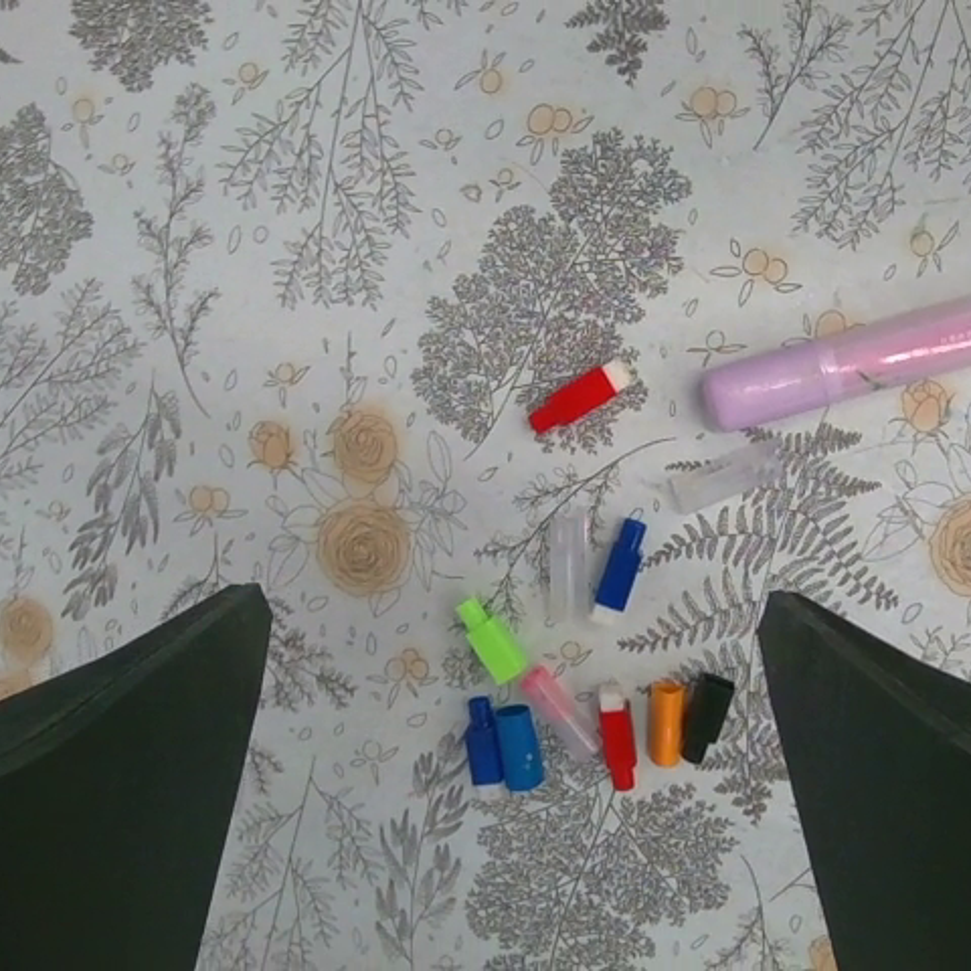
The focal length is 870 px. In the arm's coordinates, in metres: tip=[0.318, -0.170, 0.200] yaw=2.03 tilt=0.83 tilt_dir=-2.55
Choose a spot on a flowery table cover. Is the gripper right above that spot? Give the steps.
Flowery table cover: pixel (148, 272)
Going straight down, the gripper lands at: (591, 519)
Gap right in the image ≈ -0.180 m
Gap up in the image ≈ 0.099 m
Image right, in the arm's axes = (cos(yaw), sin(yaw)) = (cos(2.03), sin(2.03)) = (-0.443, 0.896)
Image up, in the arm's axes = (-sin(yaw), cos(yaw)) = (-0.896, -0.443)
Move = gap right * image right + gap up * image up = -0.180 * (-0.443, 0.896) + 0.099 * (-0.896, -0.443) = (-0.009, -0.205) m
New position = tip + move = (0.318, -0.170) + (-0.009, -0.205) = (0.309, -0.375) m
Distance to move = sqrt((-0.009)^2 + (-0.205)^2) = 0.205 m
Lined up (within 0.02 m)? 0.205 >= 0.02, so no
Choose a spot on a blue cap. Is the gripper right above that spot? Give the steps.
Blue cap: pixel (522, 757)
Going straight down, the gripper lands at: (591, 519)
Gap right in the image ≈ -0.026 m
Gap up in the image ≈ -0.092 m
Image right, in the arm's axes = (cos(yaw), sin(yaw)) = (cos(2.03), sin(2.03)) = (-0.443, 0.896)
Image up, in the arm's axes = (-sin(yaw), cos(yaw)) = (-0.896, -0.443)
Move = gap right * image right + gap up * image up = -0.026 * (-0.443, 0.896) + (-0.092) * (-0.896, -0.443) = (0.094, 0.017) m
New position = tip + move = (0.318, -0.170) + (0.094, 0.017) = (0.412, -0.153) m
Distance to move = sqrt(0.094^2 + 0.017^2) = 0.096 m
Lined up (within 0.02 m)? 0.096 >= 0.02, so no
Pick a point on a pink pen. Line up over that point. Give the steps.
Pink pen: pixel (951, 334)
Going straight down, the gripper lands at: (591, 519)
Gap right in the image ≈ 0.124 m
Gap up in the image ≈ 0.067 m
Image right, in the arm's axes = (cos(yaw), sin(yaw)) = (cos(2.03), sin(2.03)) = (-0.443, 0.896)
Image up, in the arm's axes = (-sin(yaw), cos(yaw)) = (-0.896, -0.443)
Move = gap right * image right + gap up * image up = 0.124 * (-0.443, 0.896) + 0.067 * (-0.896, -0.443) = (-0.115, 0.081) m
New position = tip + move = (0.318, -0.170) + (-0.115, 0.081) = (0.203, -0.089) m
Distance to move = sqrt((-0.115)^2 + 0.081^2) = 0.141 m
Lined up before moving (within 0.02 m)? 0.141 >= 0.02, so no
